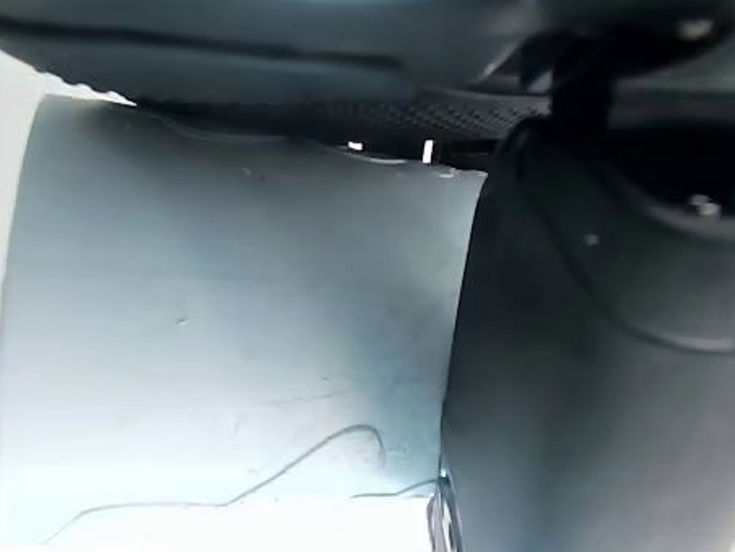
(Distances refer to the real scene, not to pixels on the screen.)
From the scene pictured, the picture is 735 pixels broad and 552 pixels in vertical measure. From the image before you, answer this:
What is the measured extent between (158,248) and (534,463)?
0.059 m

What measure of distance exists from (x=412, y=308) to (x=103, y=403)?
0.155 feet

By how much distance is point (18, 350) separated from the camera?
65 millimetres

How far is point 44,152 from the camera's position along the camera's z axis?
7.0 centimetres

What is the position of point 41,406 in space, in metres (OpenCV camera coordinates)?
(-0.044, 0.018, 0.065)

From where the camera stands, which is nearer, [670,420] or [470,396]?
[670,420]

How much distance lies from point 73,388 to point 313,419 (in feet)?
0.111

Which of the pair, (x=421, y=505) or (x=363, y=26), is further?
(x=421, y=505)

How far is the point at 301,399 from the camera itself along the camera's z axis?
74 millimetres

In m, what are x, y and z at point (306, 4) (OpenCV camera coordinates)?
(-0.007, -0.032, 0.057)

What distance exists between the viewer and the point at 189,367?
0.071m

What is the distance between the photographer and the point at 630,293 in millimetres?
46

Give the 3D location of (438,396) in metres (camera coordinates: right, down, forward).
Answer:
(0.011, 0.019, 0.080)

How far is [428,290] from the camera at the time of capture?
80 mm

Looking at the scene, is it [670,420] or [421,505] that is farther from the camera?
[421,505]

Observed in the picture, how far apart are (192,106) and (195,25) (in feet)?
0.056

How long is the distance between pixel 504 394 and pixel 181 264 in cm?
4.9

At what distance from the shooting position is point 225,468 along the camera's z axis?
7.1cm

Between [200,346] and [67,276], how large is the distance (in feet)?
0.069

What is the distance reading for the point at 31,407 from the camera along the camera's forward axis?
65 mm

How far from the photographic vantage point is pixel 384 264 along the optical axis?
7.9 centimetres
